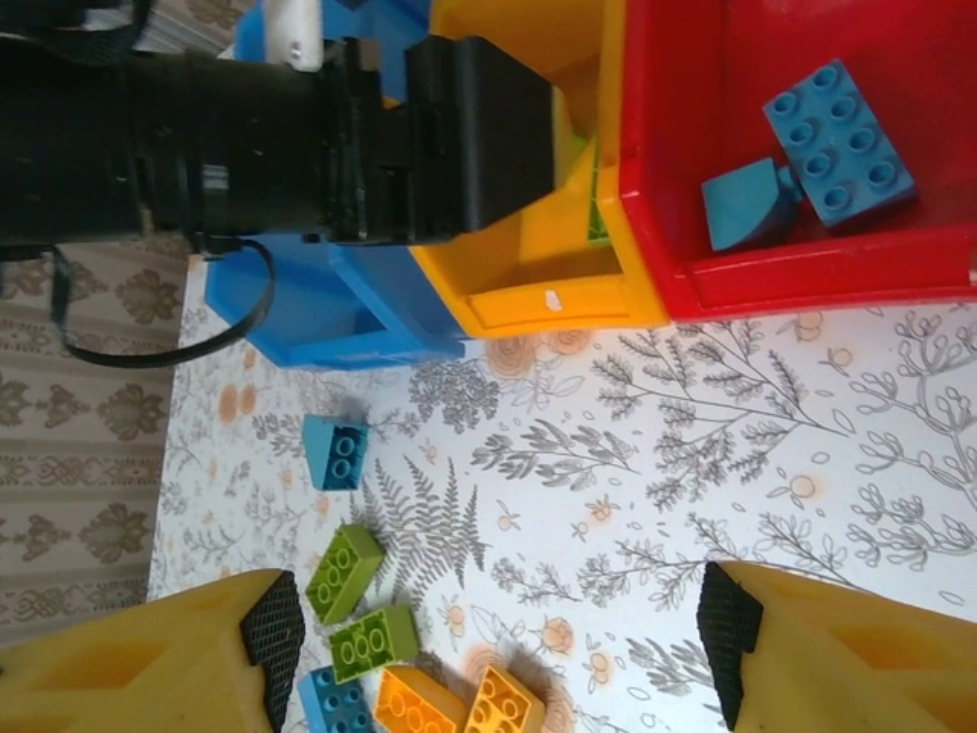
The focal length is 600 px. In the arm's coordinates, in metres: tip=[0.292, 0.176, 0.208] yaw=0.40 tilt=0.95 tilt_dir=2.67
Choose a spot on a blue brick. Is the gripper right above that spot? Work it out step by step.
Blue brick: pixel (333, 443)
Where the gripper would land: (823, 537)
Gap right in the picture ≈ -0.296 m
Gap up in the picture ≈ 0.059 m
Picture right, in the arm's axes = (cos(yaw), sin(yaw)) = (cos(0.40), sin(0.40)) = (0.921, 0.389)
Picture up, in the arm's axes = (-sin(yaw), cos(yaw)) = (-0.389, 0.921)
Move = gap right × picture right + gap up × picture up = -0.296 × (0.921, 0.389) + 0.059 × (-0.389, 0.921) = (-0.296, -0.061) m
New position = tip + move = (0.292, 0.176) + (-0.296, -0.061) = (-0.004, 0.115) m
Distance to move = √((-0.296)² + (-0.061)²) = 0.302 m
Lined up (within 0.02 m)? 0.302 ≥ 0.02, so no
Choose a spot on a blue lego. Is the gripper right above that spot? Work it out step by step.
Blue lego: pixel (852, 174)
Where the gripper would land: (823, 537)
Gap right in the picture ≈ 0.034 m
Gap up in the picture ≈ 0.134 m
Picture right, in the arm's axes = (cos(yaw), sin(yaw)) = (cos(0.40), sin(0.40)) = (0.921, 0.389)
Picture up, in the arm's axes = (-sin(yaw), cos(yaw)) = (-0.389, 0.921)
Move = gap right × picture right + gap up × picture up = 0.034 × (0.921, 0.389) + 0.134 × (-0.389, 0.921) = (-0.021, 0.137) m
New position = tip + move = (0.292, 0.176) + (-0.021, 0.137) = (0.271, 0.313) m
Distance to move = √((-0.021)² + 0.137²) = 0.139 m
Lined up (within 0.02 m)? 0.139 ≥ 0.02, so no
